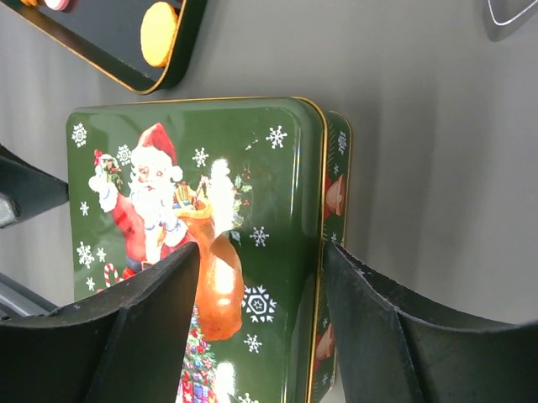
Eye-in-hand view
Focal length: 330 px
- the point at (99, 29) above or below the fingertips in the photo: above
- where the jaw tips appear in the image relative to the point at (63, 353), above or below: above
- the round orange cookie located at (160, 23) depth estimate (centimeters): 23
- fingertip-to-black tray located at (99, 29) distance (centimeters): 27
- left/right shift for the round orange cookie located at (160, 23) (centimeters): left: 7
